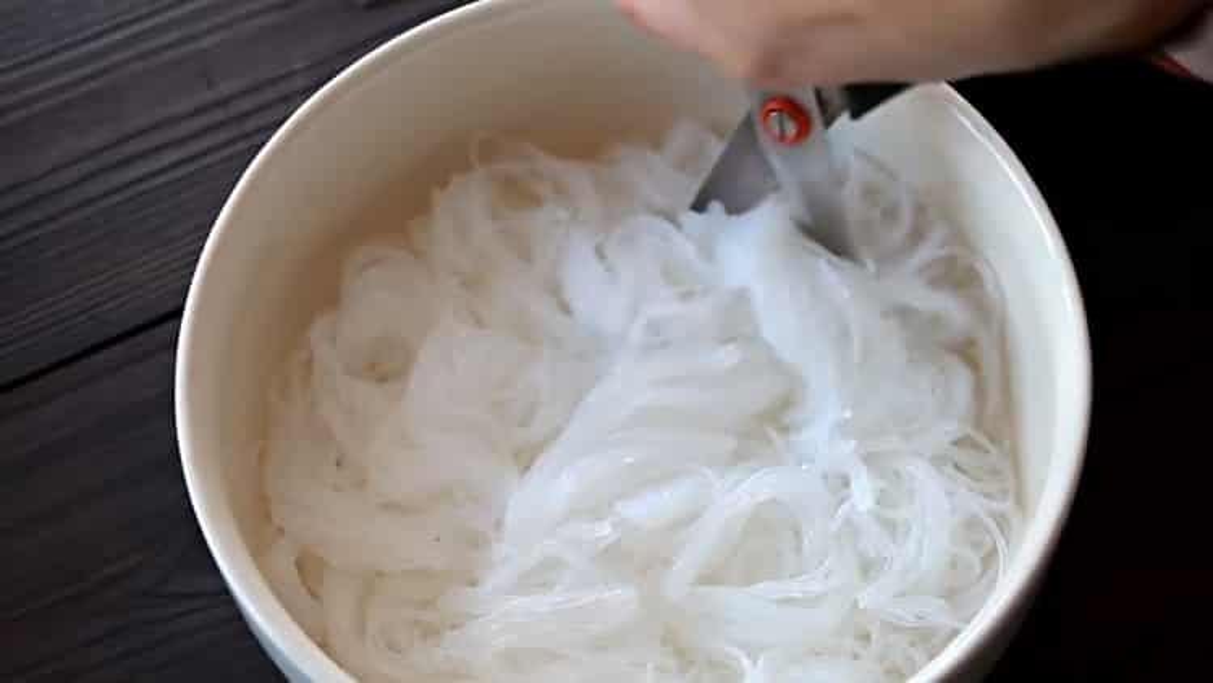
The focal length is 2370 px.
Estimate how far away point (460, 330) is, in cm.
62.6
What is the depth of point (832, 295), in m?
0.616
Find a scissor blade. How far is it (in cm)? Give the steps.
Location: (738, 173)
Endpoints: (702, 211), (752, 115)
Size in the image = sqrt((752 - 702)^2 + (211 - 115)^2) = 108 px
True size: about 2.8 cm
Distance from the camera = focal length * true size / size in the image = 2370 * 2.8 / 108 = 61.4 cm
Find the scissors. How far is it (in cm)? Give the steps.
Location: (793, 157)
Endpoints: (730, 212), (904, 84)
Size in the image = sqrt((904 - 730)^2 + (212 - 84)^2) = 216 px
True size: about 5.6 cm
Distance from the camera = focal length * true size / size in the image = 2370 * 5.6 / 216 = 61.4 cm
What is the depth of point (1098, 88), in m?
0.667
